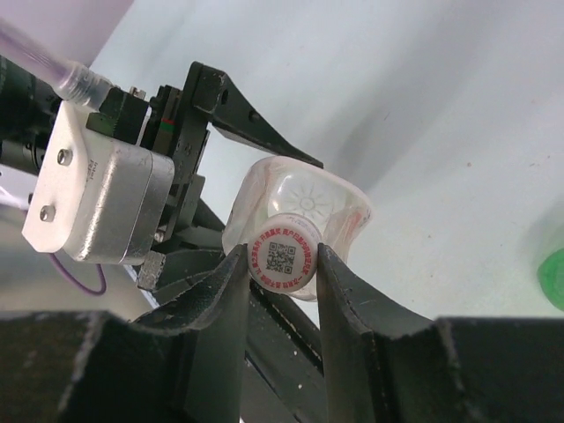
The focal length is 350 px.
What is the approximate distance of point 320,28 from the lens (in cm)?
44.7

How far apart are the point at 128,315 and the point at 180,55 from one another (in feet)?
1.328

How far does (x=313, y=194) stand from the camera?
197 mm

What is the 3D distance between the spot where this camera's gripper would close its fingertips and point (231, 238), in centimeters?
6.3

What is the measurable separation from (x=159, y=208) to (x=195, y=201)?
0.116m

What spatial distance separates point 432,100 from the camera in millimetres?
386

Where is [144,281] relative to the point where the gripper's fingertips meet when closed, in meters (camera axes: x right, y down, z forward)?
(-0.070, 0.017, 0.023)

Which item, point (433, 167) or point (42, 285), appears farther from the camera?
point (42, 285)

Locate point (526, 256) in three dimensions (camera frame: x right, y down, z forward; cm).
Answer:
(23.8, 4.2, 33.7)

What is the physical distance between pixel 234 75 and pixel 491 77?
1.056 feet

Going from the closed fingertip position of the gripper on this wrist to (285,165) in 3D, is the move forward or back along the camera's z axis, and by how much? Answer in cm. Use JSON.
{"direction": "forward", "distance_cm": 4.9}

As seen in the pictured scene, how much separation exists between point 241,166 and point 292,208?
11.26 inches

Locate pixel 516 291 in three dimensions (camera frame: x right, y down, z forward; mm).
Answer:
(228, 77, 336)

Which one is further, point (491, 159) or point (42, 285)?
point (42, 285)

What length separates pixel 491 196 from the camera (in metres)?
0.354

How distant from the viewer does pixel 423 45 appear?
15.59 inches

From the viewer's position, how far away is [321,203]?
197 millimetres

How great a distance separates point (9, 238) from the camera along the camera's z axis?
2.073 feet

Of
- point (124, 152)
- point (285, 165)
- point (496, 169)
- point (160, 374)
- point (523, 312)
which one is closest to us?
point (160, 374)

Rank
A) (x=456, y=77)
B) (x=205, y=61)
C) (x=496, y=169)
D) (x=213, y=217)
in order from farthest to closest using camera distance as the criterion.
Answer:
(x=205, y=61), (x=213, y=217), (x=456, y=77), (x=496, y=169)

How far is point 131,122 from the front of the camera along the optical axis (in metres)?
0.116

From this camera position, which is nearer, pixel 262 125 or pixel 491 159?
pixel 262 125

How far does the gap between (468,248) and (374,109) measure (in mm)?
188

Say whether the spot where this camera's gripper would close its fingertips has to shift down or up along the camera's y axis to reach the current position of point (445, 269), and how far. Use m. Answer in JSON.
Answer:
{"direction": "down", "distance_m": 0.042}

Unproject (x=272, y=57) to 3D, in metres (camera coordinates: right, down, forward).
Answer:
(-0.018, -0.213, 0.468)

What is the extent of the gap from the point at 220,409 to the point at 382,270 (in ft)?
1.138

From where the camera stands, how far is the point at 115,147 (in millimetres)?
109
